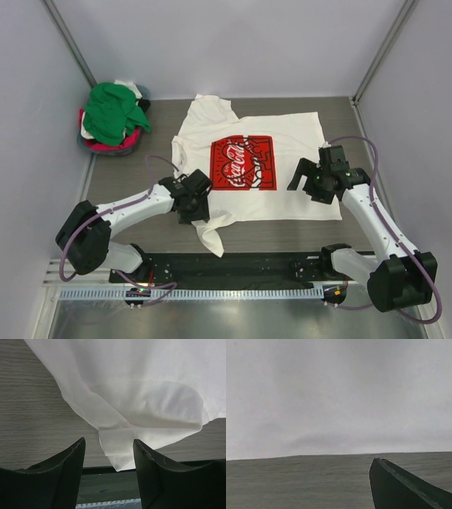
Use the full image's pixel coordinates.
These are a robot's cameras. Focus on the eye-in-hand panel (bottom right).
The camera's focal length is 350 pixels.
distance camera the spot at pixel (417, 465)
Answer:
Close to 25.4 cm.
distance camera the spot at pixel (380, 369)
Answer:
Close to 22.4 cm.
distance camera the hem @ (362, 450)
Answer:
Close to 25.4 cm.
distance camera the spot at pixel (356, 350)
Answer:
Close to 22.1 cm.
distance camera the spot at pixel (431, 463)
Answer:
Close to 25.1 cm.
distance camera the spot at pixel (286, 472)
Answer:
Close to 27.7 cm.
